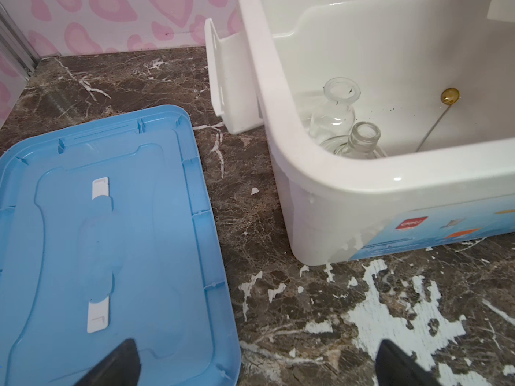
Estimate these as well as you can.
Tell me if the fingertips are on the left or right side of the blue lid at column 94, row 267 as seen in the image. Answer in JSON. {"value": "right"}
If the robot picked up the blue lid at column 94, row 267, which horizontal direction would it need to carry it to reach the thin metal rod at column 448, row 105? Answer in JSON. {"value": "right"}
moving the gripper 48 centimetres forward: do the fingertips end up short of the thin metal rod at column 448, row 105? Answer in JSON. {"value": false}
